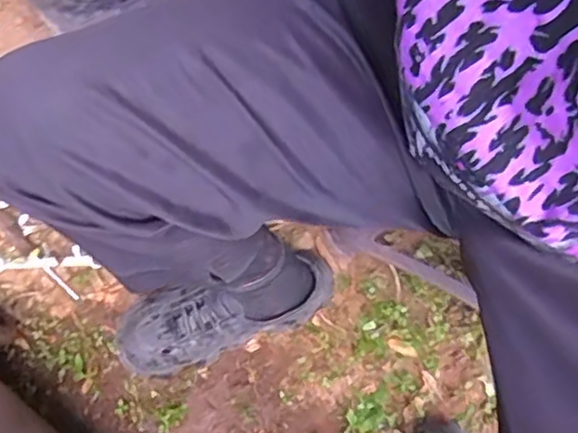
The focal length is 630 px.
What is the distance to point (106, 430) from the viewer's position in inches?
32.57

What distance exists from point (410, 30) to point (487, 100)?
0.06 meters

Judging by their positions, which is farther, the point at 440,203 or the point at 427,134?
the point at 440,203

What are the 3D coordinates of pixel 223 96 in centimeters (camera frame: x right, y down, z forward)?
(-4.7, -8.4, 44.7)

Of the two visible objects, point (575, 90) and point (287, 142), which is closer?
point (575, 90)

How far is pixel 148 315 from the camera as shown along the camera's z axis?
32.03 inches

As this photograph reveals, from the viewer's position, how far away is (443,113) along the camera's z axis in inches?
13.94

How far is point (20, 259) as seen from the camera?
868 mm

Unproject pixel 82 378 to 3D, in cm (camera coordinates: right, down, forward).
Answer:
(-28.4, 22.2, 83.3)

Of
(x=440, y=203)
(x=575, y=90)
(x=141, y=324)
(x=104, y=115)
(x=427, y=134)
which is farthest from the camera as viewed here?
(x=141, y=324)

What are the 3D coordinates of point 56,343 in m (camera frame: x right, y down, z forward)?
(-0.324, 0.176, 0.847)

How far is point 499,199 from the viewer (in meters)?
0.35

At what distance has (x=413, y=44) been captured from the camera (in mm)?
346

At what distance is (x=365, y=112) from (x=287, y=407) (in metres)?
0.50

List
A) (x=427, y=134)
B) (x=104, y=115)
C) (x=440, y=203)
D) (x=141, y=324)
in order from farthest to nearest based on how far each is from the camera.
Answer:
(x=141, y=324) → (x=440, y=203) → (x=104, y=115) → (x=427, y=134)

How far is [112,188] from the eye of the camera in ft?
1.52

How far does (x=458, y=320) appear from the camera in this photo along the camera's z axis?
867 millimetres

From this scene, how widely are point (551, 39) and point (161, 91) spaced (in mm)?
248

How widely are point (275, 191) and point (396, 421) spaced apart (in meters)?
0.47

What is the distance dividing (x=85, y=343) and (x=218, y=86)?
1.775 ft

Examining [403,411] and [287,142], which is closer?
[287,142]

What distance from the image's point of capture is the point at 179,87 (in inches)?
17.22

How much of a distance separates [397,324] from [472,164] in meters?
0.54
